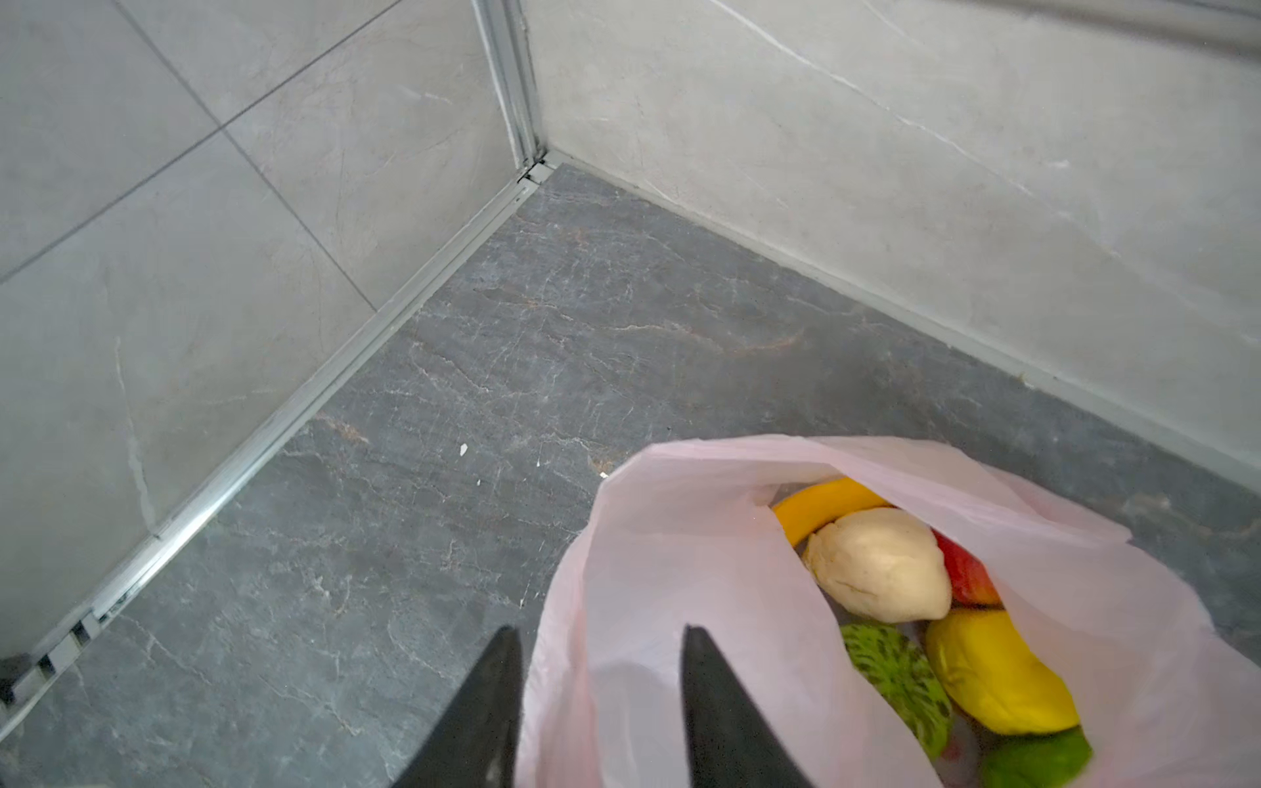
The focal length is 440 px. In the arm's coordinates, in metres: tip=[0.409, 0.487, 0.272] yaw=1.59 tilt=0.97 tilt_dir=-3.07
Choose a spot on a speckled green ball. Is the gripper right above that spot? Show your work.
Speckled green ball: at (886, 655)
Going straight down, the gripper lands at: (627, 648)
Error right in the image ≈ 0.155 m
Error up in the image ≈ -0.004 m
Image right, in the arm's axes = (cos(yaw), sin(yaw)) = (cos(1.59), sin(1.59)) = (-0.019, 1.000)
Image up, in the arm's axes = (-sin(yaw), cos(yaw)) = (-1.000, -0.019)
Move = error right · image right + error up · image up = 0.155 · (-0.019, 1.000) + (-0.004) · (-1.000, -0.019) = (0.001, 0.155) m
New position = tip + move = (0.409, 0.487) + (0.001, 0.155) = (0.410, 0.642) m
Length of the move = √(0.001² + 0.155²) = 0.155 m
Lined up (within 0.02 m)? 0.155 ≥ 0.02, so no
